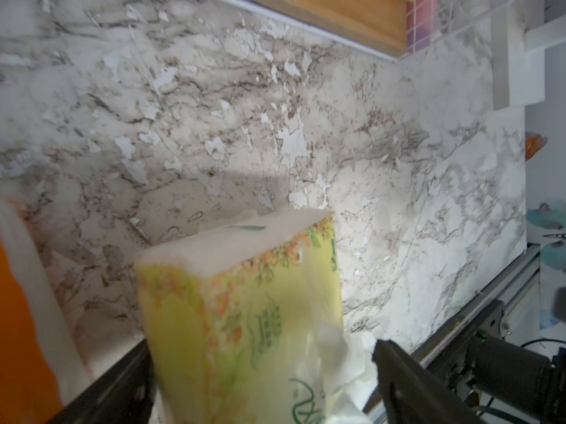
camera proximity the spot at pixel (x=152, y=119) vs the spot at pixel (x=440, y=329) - the spot at pixel (x=152, y=119)
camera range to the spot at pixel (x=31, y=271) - 3.7 inches
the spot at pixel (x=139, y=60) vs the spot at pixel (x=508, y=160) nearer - the spot at pixel (x=139, y=60)
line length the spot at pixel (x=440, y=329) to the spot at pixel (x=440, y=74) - 10.8 inches
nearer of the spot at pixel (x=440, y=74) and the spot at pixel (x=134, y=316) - the spot at pixel (x=134, y=316)
